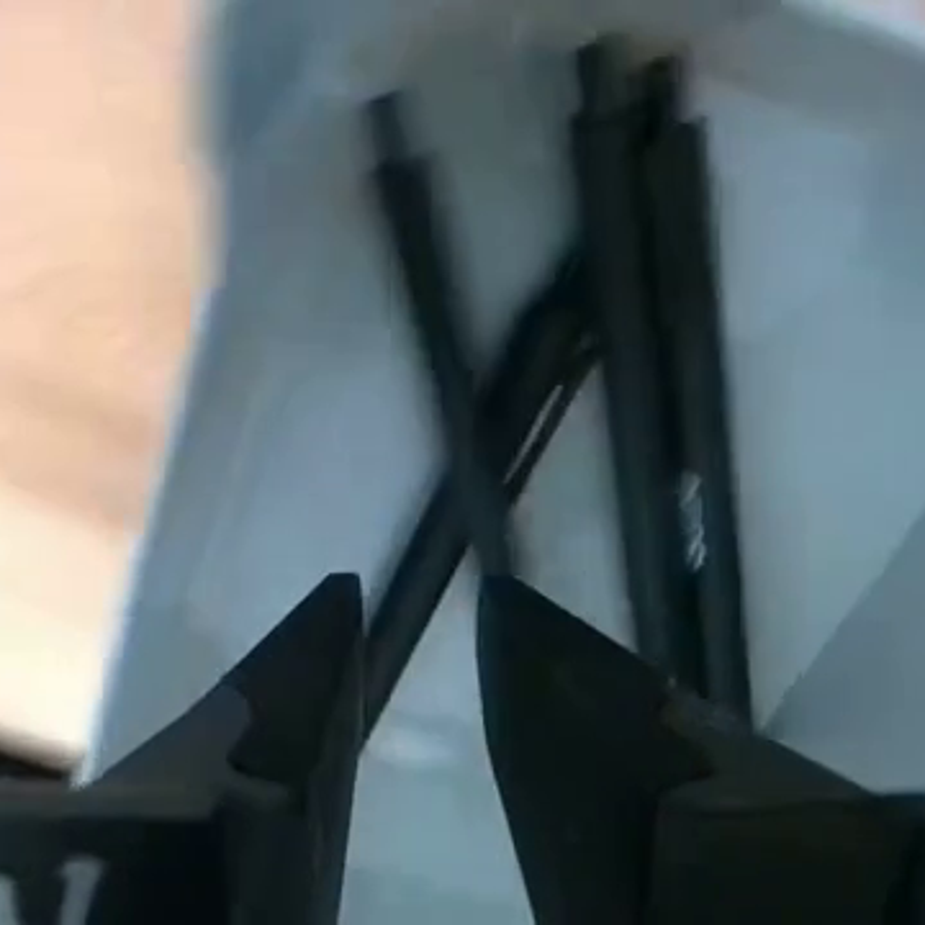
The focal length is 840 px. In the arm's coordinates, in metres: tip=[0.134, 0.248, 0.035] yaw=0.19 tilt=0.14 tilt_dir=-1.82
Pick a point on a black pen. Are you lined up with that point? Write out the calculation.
Black pen: pixel (443, 525)
Where the gripper would land: (423, 442)
Gap right in the picture ≈ 0.004 m
Gap up in the picture ≈ -0.014 m
Picture right, in the arm's axes = (cos(yaw), sin(yaw)) = (cos(0.19), sin(0.19)) = (0.982, 0.189)
Picture up, in the arm's axes = (-sin(yaw), cos(yaw)) = (-0.189, 0.982)
Move = gap right × picture right + gap up × picture up = 0.004 × (0.982, 0.189) + (-0.014) × (-0.189, 0.982) = (0.007, -0.013) m
New position = tip + move = (0.134, 0.248) + (0.007, -0.013) = (0.141, 0.235) m
Distance to move = √(0.007² + (-0.013)²) = 0.015 m
Lined up (within 0.02 m)? 0.015 < 0.02, so yes
